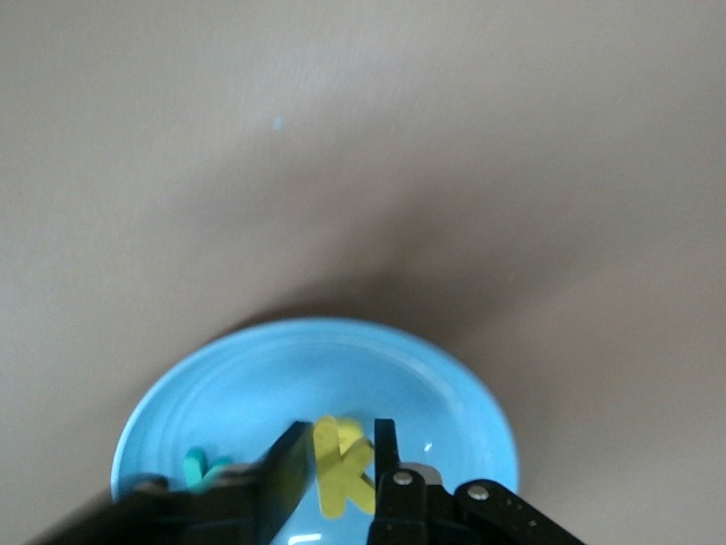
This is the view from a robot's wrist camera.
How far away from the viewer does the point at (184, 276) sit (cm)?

Approximately 20.6 centimeters.

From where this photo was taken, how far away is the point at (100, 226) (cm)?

Close to 19.7 centimeters.

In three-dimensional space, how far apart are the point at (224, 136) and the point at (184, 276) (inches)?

Just about 2.6 inches.

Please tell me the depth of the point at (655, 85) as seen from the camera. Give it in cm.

Roughly 19.6 centimeters from the viewpoint.

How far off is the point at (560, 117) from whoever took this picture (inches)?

It's 7.8 inches away.

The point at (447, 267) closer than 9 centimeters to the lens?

Nope

